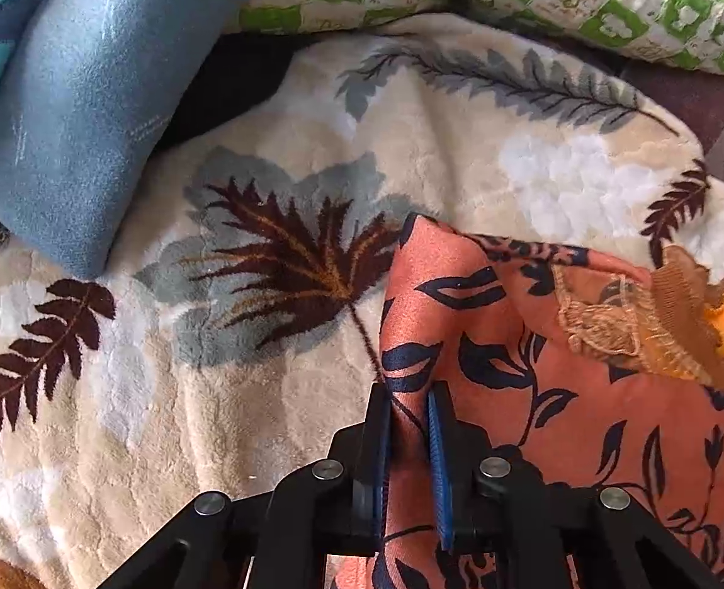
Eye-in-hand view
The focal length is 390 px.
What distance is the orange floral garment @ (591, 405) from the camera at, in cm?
I'd say 14.7 centimeters.

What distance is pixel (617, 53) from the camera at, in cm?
I'd say 22.2 centimeters.

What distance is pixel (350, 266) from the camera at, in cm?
I'd say 19.6 centimeters.

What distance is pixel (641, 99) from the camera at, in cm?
I'd say 21.5 centimeters.

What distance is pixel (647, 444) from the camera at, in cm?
I'd say 13.4 centimeters.

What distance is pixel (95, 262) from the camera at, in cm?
I'd say 18.1 centimeters.

